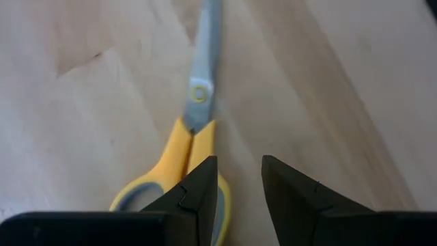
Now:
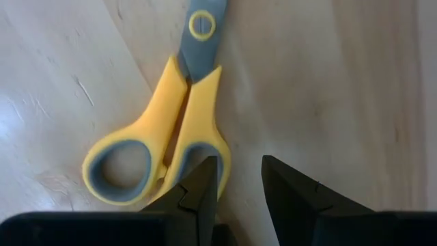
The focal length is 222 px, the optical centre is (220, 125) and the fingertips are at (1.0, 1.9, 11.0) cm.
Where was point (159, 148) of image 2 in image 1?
[170, 186]
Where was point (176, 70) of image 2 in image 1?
[183, 125]
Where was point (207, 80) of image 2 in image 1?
[205, 130]
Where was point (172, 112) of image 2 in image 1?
[180, 157]
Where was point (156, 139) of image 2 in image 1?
[168, 180]
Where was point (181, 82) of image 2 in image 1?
[186, 133]
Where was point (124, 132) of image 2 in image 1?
[143, 177]
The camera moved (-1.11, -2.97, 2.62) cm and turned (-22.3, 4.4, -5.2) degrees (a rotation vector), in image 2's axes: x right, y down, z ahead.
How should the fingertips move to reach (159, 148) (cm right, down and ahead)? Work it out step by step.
Same point in image 1: (170, 186)
Lens distortion: small
Corrected for the turn = (170, 186) rotated by (22.3, -4.4, 5.2) degrees = (152, 93)
Disparity in y = 93 − 148 = -55 px
Pixels from centre = 93 − 125 = -32 px
Depth = (focal length × move down − pixels from centre × move ahead) / disparity = (222 × (-2.97) − (-32) × 2.62) / (-55) = (-659.34 − (-83.84)) / (-55) = -575.5 / (-55) = 10.5 cm
Right of the camera = (x − centre x) × depth / focal length = (159 − 220) × 10.5 / 222 = -2.9 cm
Down from the camera = (y − centre y) × depth / focal length = (148 − 125) × 10.5 / 222 = 1.1 cm
From the fingertips = (right, down, depth) − fingertips = (-2.9, 1.1, 10.5) − (1.0, 1.9, 11.0) = (-3.9, -0.8, -0.5) cm
Between the fingers? maybe
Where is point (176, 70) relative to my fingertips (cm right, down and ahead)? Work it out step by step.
Same point in image 1: (183, 125)
Lens distortion: small
Corrected for the turn = (183, 125) rotated by (22.3, -4.4, 5.2) degrees = (165, 29)
Disparity in y = 29 − 70 = -41 px
Pixels from centre = 29 − 125 = -96 px
Depth = (focal length × move down − pixels from centre × move ahead) / disparity = (222 × (-2.97) − (-96) × 2.62) / (-41) = (-659.34 − (-251.52)) / (-41) = -407.82 / (-41) = 9.9 cm
Right of the camera = (x − centre x) × depth / focal length = (176 − 220) × 9.9 / 222 = -2.0 cm
Down from the camera = (y − centre y) × depth / focal length = (70 − 125) × 9.9 / 222 = -2.5 cm
From the fingertips = (right, down, depth) − fingertips = (-2.0, -2.5, 9.9) − (1.0, 1.9, 11.0) = (-3.0, -4.4, -1.1) cm
Between the fingers? no
